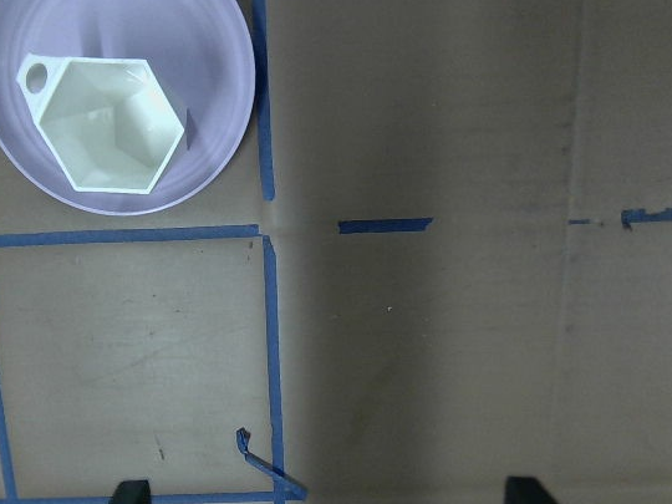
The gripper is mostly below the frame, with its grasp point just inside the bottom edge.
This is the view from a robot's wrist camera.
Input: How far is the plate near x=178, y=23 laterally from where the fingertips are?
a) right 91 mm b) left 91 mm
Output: b
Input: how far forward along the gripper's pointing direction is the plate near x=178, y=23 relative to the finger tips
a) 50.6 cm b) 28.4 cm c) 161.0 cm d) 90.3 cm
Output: b
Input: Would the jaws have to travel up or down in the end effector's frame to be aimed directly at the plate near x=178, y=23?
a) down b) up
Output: b
